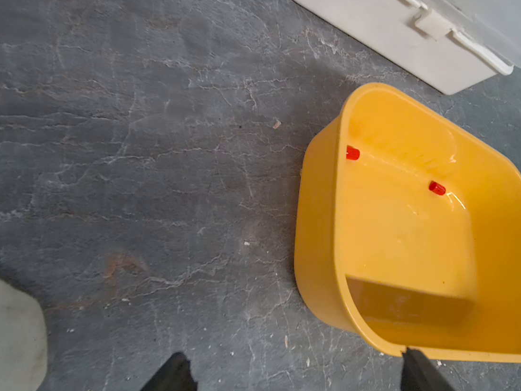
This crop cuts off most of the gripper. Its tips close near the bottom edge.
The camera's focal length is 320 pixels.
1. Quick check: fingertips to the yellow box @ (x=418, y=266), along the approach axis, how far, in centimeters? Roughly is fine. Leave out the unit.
17
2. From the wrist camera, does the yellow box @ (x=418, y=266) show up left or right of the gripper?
right
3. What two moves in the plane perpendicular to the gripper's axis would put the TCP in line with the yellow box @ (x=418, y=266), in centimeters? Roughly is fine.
12 to the right and 10 down
